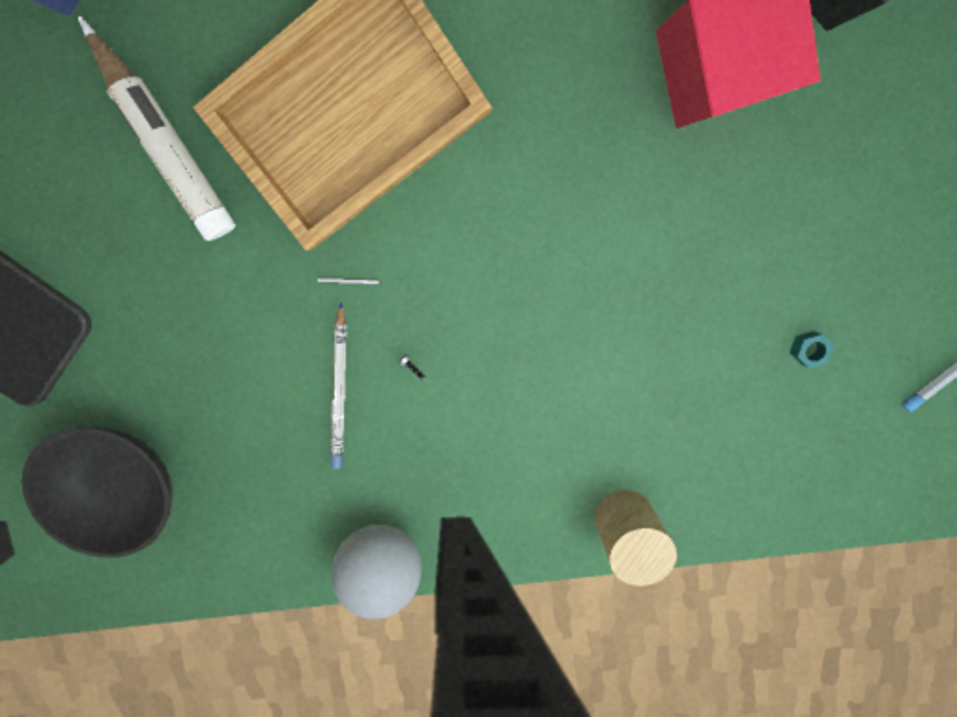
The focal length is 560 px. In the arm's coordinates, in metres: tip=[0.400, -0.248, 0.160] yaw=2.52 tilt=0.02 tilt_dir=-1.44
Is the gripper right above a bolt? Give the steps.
Bolt: pixel (410, 365)
Going straight down, the gripper lands at: (401, 298)
Gap right in the picture ≈ 0.005 m
Gap up in the picture ≈ -0.041 m
Picture right, in the arm's axes = (cos(yaw), sin(yaw)) = (cos(2.52), sin(2.52)) = (-0.813, 0.582)
Picture up, in the arm's axes = (-sin(yaw), cos(yaw)) = (-0.582, -0.813)
Move = gap right * picture right + gap up * picture up = 0.005 * (-0.813, 0.582) + (-0.041) * (-0.582, -0.813) = (0.020, 0.036) m
Target = tip + move = (0.400, -0.248) + (0.020, 0.036) = (0.420, -0.212) m
Length of the move = sqrt(0.020^2 + 0.036^2) = 0.041 m
Lined up (within 0.02 m)? 0.041 >= 0.02, so no
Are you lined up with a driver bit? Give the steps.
Driver bit: pixel (348, 281)
Going straight down, the gripper lands at: (401, 298)
Gap right in the picture ≈ -0.031 m
Gap up in the picture ≈ 0.011 m
Picture right, in the arm's axes = (cos(yaw), sin(yaw)) = (cos(2.52), sin(2.52)) = (-0.813, 0.582)
Picture up, in the arm's axes = (-sin(yaw), cos(yaw)) = (-0.582, -0.813)
Move = gap right * picture right + gap up * picture up = -0.031 * (-0.813, 0.582) + 0.011 * (-0.582, -0.813) = (0.019, -0.027) m
Target = tip + move = (0.400, -0.248) + (0.019, -0.027) = (0.419, -0.275) m
Length of the move = sqrt(0.019^2 + (-0.027)^2) = 0.033 m
Lined up (within 0.02 m)? 0.033 >= 0.02, so no
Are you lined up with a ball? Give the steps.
Ball: pixel (376, 572)
Going straight down, the gripper lands at: (401, 298)
Gap right in the picture ≈ -0.014 m
Gap up in the picture ≈ -0.156 m
Picture right, in the arm's axes = (cos(yaw), sin(yaw)) = (cos(2.52), sin(2.52)) = (-0.813, 0.582)
Picture up, in the arm's axes = (-sin(yaw), cos(yaw)) = (-0.582, -0.813)
Move = gap right * picture right + gap up * picture up = -0.014 * (-0.813, 0.582) + (-0.156) * (-0.582, -0.813) = (0.102, 0.119) m
Target = tip + move = (0.400, -0.248) + (0.102, 0.119) = (0.502, -0.129) m
Length of the move = sqrt(0.102^2 + 0.119^2) = 0.157 m
Lined up (within 0.02 m)? 0.157 >= 0.02, so no
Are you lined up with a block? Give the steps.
Block: pixel (735, 55)
Going straight down, the gripper lands at: (401, 298)
Gap right in the picture ≈ 0.164 m
Gap up in the picture ≈ 0.123 m
Picture right, in the arm's axes = (cos(yaw), sin(yaw)) = (cos(2.52), sin(2.52)) = (-0.813, 0.582)
Picture up, in the arm's axes = (-sin(yaw), cos(yaw)) = (-0.582, -0.813)
Move = gap right * picture right + gap up * picture up = 0.164 * (-0.813, 0.582) + 0.123 * (-0.582, -0.813) = (-0.205, -0.005) m
Target = tip + move = (0.400, -0.248) + (-0.205, -0.005) = (0.195, -0.253) m
Length of the move = sqrt((-0.205)^2 + (-0.005)^2) = 0.205 m
Lined up (within 0.02 m)? 0.205 >= 0.02, so no
